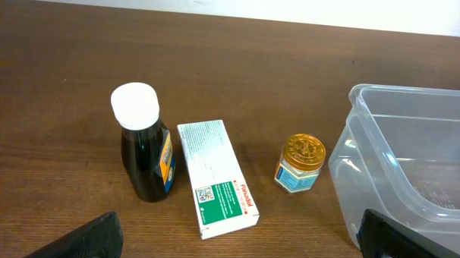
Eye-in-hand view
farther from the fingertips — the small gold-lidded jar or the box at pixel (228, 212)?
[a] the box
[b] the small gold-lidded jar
b

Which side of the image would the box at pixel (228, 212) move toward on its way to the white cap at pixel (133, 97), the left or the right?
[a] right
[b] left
b

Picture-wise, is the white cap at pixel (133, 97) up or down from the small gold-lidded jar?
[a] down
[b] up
b

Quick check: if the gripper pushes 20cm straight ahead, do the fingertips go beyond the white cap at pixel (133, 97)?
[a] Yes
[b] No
a

